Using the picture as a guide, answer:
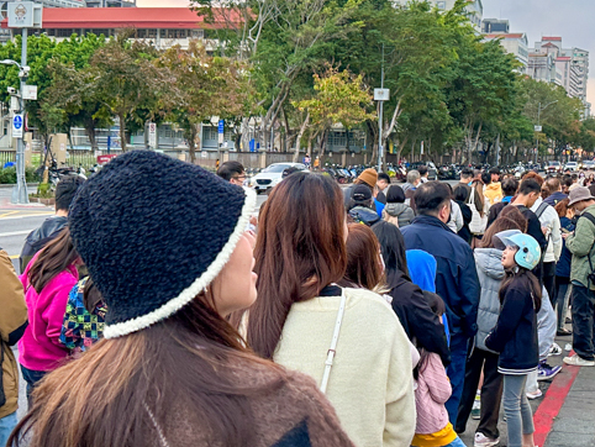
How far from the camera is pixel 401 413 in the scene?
109 inches

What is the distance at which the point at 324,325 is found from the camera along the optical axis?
2.65 metres

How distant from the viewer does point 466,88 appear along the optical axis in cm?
5037

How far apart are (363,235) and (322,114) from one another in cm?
3395

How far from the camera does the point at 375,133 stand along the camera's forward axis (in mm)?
50067

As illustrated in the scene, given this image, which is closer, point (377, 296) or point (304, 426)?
point (304, 426)

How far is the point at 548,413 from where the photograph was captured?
640 centimetres

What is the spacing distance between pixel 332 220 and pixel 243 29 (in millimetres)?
34258

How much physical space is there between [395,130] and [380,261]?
48.9 meters

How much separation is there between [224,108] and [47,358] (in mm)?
28146

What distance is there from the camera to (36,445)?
4.44 ft

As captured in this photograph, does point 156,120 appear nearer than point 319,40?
No

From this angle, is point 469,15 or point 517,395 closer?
point 517,395

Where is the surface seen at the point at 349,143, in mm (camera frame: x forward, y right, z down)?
(63623, 4249, -6443)

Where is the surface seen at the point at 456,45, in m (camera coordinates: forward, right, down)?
(46.75, 9.62, -10.87)

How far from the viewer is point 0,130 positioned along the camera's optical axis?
63.0 m

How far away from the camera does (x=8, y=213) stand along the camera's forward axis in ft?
80.1

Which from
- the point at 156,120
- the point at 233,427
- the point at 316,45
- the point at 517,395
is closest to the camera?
the point at 233,427

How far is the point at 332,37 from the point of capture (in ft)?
124

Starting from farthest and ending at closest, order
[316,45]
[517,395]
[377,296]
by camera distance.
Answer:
1. [316,45]
2. [517,395]
3. [377,296]

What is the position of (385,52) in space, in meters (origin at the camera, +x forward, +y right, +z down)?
(41.66, 4.70, -9.18)

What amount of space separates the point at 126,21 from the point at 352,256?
246 ft

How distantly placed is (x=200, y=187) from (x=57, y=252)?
2684 millimetres
